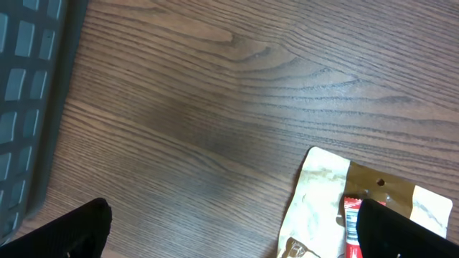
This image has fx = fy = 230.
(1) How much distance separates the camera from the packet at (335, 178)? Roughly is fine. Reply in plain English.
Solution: It's about 24 centimeters away.
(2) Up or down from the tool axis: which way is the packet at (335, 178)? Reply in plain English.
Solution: The gripper should go down.
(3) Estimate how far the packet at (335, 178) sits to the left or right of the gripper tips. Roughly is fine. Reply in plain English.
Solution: Something like 11 centimeters right.
